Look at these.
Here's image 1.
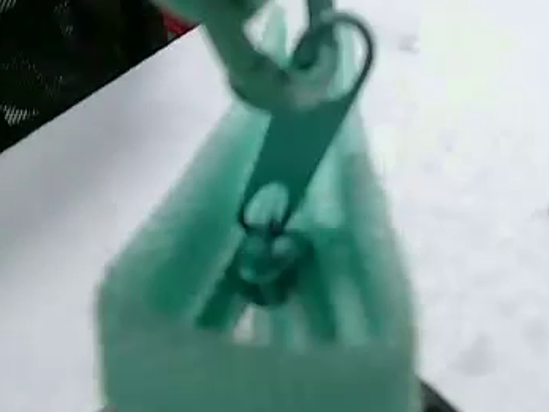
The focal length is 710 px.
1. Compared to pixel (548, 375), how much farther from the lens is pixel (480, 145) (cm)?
About 9.9 cm.
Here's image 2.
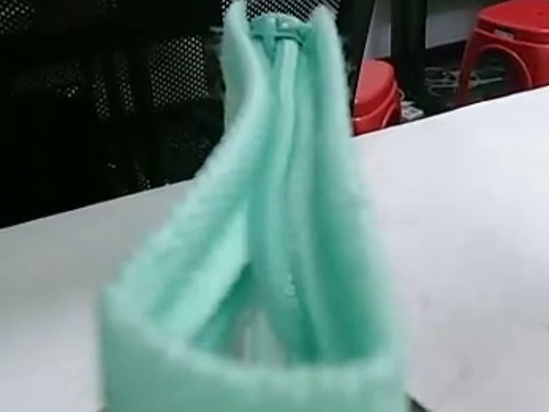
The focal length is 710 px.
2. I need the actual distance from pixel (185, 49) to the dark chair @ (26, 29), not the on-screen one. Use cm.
About 10.9 cm.
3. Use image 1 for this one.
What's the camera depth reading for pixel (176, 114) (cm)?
About 47.9 cm.
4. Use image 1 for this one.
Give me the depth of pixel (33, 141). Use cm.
About 49.4 cm.
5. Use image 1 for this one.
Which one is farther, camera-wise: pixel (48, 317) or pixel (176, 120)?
Pixel (176, 120).
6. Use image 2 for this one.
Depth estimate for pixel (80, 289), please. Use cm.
About 39.6 cm.
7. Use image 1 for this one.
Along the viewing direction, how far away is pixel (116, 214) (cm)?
About 42.8 cm.
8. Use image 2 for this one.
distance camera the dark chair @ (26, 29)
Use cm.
About 48.1 cm.
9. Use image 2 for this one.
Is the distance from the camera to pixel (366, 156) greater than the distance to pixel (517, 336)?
Yes.
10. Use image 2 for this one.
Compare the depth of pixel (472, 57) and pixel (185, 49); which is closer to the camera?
Pixel (185, 49).
